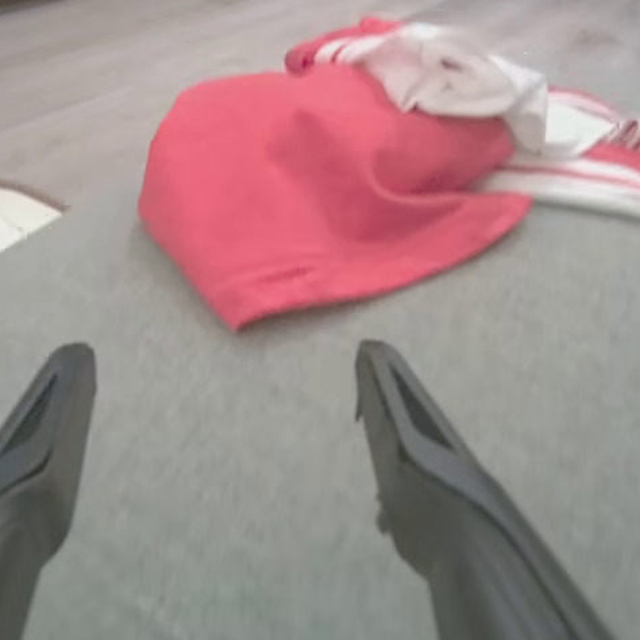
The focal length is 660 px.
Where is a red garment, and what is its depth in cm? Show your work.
Pixel: (308, 208)
Endpoints: (144, 224), (508, 135)
Apparent span = √((508 − 144)² + (224 − 135)²) = 375 px
Actual span ≈ 14.9 cm
Distance from the camera = focal length × actual span ÷ apparent span = 660 × 14.9 ÷ 375 = 26.2 cm
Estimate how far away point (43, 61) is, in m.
1.46
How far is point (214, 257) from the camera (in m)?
0.23
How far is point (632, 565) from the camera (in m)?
0.16
